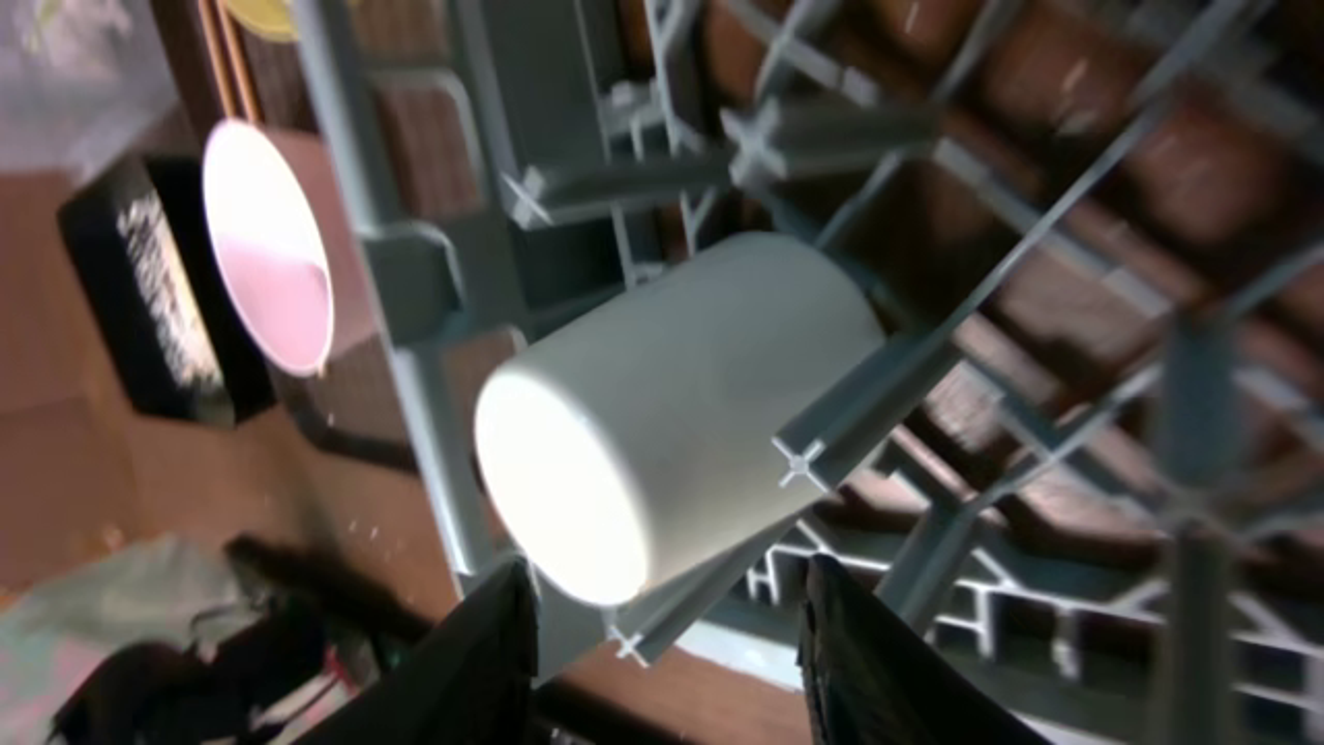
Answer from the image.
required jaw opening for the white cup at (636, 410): 5.9 cm
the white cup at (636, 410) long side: 10.0 cm
